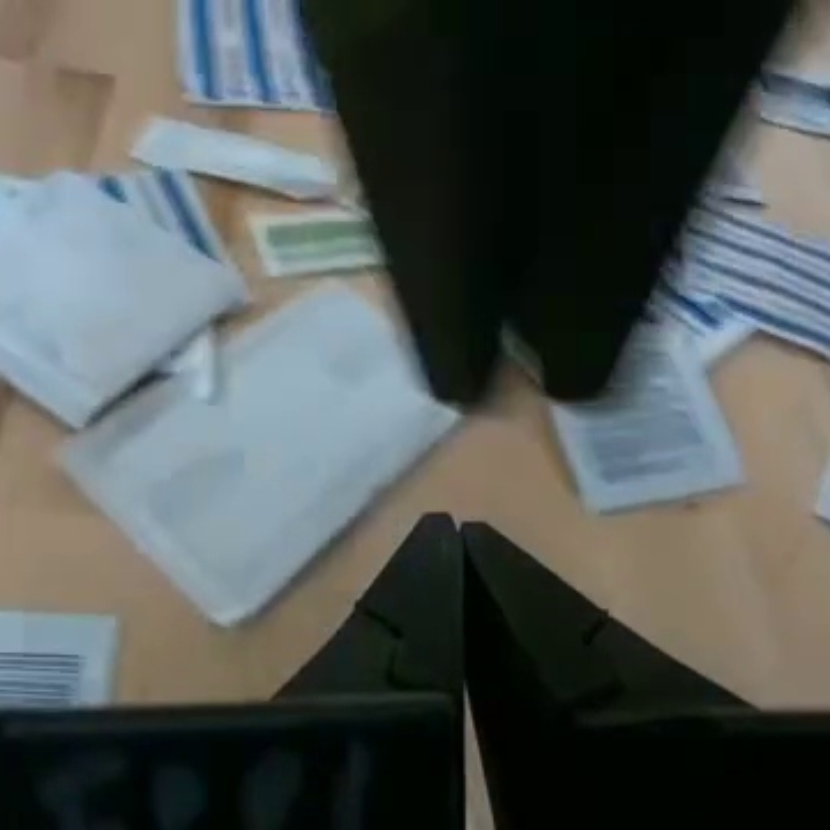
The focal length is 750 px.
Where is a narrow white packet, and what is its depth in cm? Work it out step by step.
Location: (178, 146)
Edge pixels: (140, 136), (335, 182)
Span in pixels = sqrt((335 - 140)^2 + (182 - 136)^2) = 200 px
Actual span ≈ 5.9 cm
Depth = focal length * actual span / span in pixels = 750 * 5.9 / 200 = 22.1 cm
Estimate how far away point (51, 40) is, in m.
0.239
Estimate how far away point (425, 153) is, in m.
0.063
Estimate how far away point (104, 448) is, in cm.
16.0
